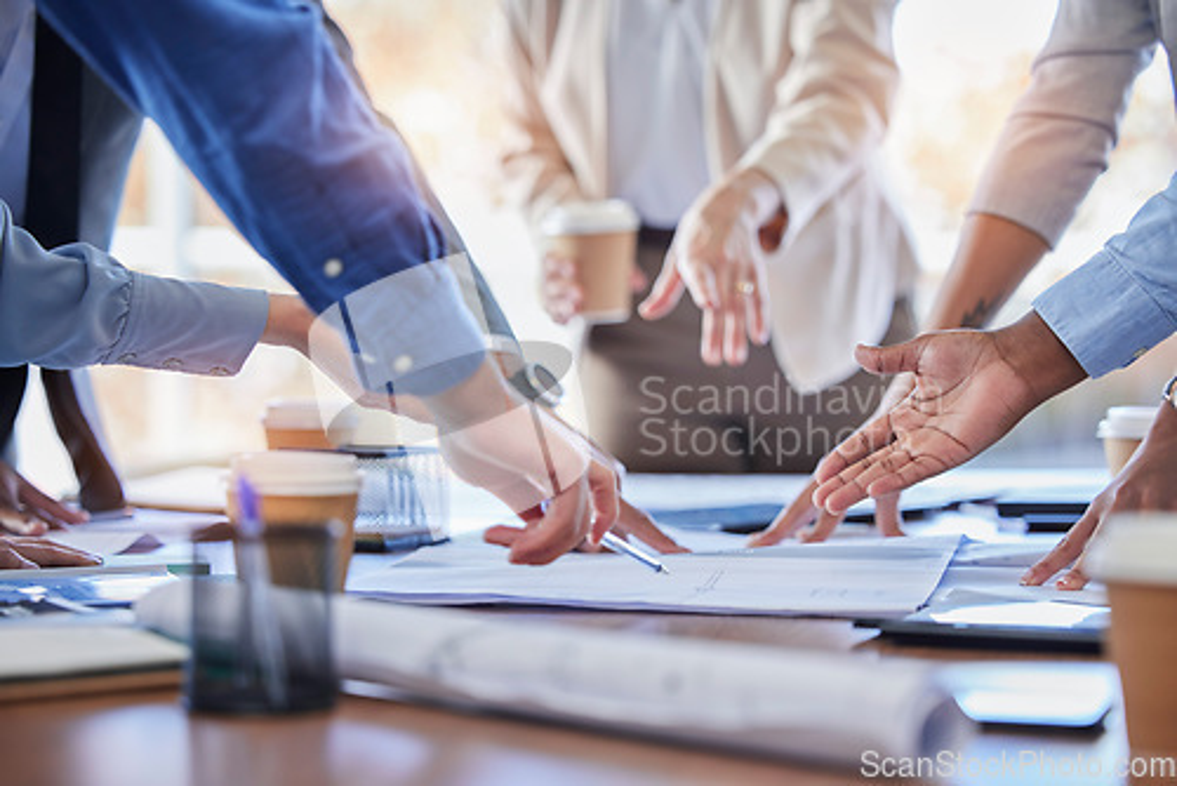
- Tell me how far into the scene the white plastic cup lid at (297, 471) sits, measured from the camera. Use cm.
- Roughly 144.2 centimeters.
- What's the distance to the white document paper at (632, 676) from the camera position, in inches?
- It's 43.0 inches away.
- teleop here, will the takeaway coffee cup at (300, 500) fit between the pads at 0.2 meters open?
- Yes.
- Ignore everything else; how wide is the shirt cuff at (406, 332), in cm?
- roughly 9.9 centimeters
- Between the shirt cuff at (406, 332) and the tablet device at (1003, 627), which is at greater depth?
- The shirt cuff is more distant.
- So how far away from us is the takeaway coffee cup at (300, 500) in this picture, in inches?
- About 56.8 inches.
